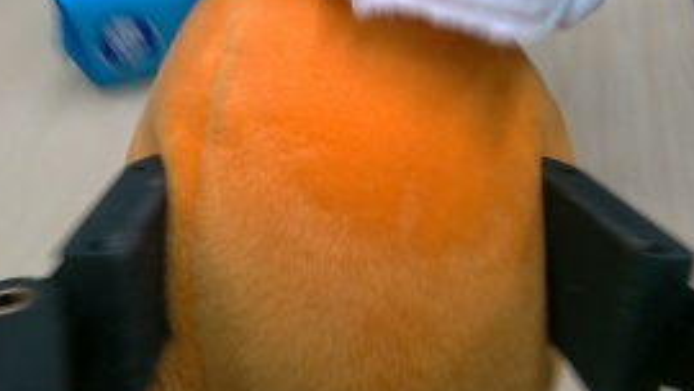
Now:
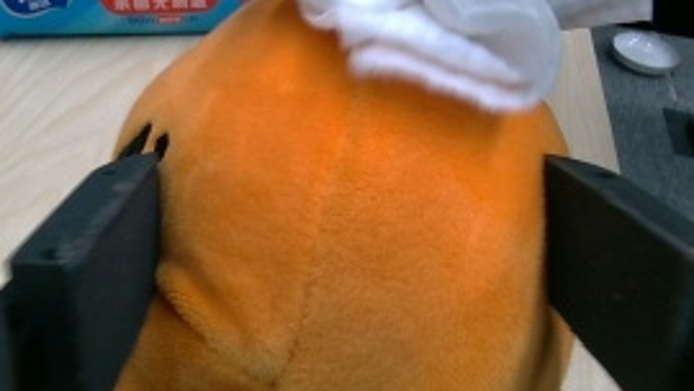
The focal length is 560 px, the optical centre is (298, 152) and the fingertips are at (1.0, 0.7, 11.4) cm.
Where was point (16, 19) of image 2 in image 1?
[115, 69]
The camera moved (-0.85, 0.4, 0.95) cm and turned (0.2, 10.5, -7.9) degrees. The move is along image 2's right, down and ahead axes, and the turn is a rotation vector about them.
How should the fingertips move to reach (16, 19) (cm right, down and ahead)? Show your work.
Match in image 1: (115, 69)
Lens distortion: small
Corrected for the turn = (115, 69) rotated by (-0.2, -10.5, 7.9) degrees = (8, 31)
Disparity in y = 31 - 19 = 12 px
Pixels from centre = 31 - 152 = -121 px
Depth = (focal length * move down - pixels from centre * move ahead) / disparity = (560 * 0.4 - (-121) * 0.95) / 12 = (224 - (-114.95)) / 12 = 338.95 / 12 = 28.2 cm
Right of the camera = (x - centre x) * depth / focal length = (16 - 298) * 28.2 / 560 = -14.2 cm
Down from the camera = (y - centre y) * depth / focal length = (19 - 152) * 28.2 / 560 = -6.7 cm
From the fingertips = (right, down, depth) - fingertips = (-14.2, -6.7, 28.2) - (1.0, 0.7, 11.4) = (-15.2, -7.4, 16.8) cm
Is that point where the fingertips would close? no
